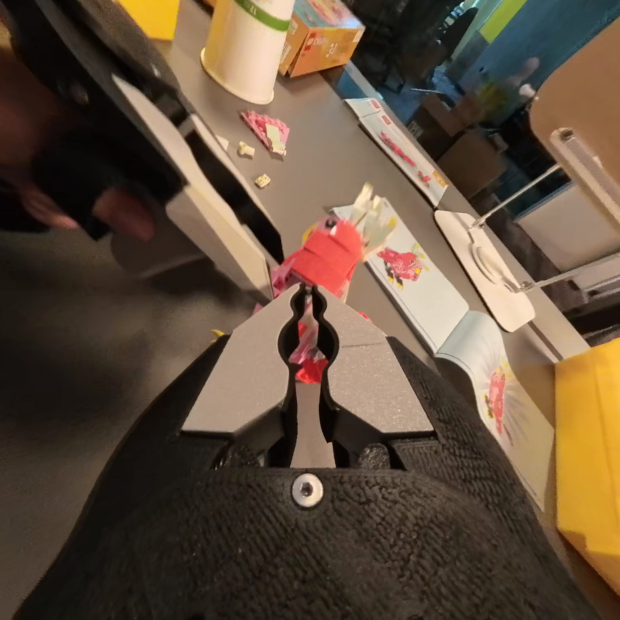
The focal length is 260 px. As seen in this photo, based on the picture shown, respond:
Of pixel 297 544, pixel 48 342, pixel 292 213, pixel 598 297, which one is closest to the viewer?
pixel 297 544

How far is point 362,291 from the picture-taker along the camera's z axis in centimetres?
26.9

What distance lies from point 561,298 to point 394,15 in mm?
3794

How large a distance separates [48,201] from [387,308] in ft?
0.86

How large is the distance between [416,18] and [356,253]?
409.4cm

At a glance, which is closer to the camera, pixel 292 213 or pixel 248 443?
pixel 248 443

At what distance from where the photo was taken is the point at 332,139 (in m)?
0.37

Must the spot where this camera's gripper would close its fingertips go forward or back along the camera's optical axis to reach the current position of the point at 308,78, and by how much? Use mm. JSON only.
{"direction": "forward", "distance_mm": 266}

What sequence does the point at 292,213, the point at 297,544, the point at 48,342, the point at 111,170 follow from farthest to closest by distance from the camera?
the point at 292,213 > the point at 48,342 > the point at 111,170 > the point at 297,544

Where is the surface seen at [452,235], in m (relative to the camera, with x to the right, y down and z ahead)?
(0.237, -0.123, 0.432)

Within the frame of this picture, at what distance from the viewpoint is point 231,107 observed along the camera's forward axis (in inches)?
11.33

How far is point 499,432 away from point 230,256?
0.33 meters

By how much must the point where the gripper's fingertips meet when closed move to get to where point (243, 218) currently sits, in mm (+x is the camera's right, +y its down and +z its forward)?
(-44, -47, 19)

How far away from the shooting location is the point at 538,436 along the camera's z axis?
31.4cm

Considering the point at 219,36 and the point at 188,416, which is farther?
the point at 219,36

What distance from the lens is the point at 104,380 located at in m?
0.14

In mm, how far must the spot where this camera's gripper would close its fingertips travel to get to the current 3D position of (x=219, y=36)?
307

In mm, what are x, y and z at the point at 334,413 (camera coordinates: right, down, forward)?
(7, 28, 71)

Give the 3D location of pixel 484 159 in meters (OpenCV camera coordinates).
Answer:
(1.504, -1.296, 2.238)

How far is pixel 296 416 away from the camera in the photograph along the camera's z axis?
0.18 meters

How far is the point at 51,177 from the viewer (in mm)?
95

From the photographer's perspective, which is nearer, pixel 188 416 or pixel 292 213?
pixel 188 416

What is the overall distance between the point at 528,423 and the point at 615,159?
33.5 cm

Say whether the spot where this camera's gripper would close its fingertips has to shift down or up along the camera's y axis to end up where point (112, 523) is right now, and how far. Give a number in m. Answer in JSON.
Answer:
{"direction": "down", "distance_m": 0.054}

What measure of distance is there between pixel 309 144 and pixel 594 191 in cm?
35.7

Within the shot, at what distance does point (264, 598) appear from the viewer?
1.51 inches

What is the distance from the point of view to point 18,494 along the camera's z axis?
0.355ft
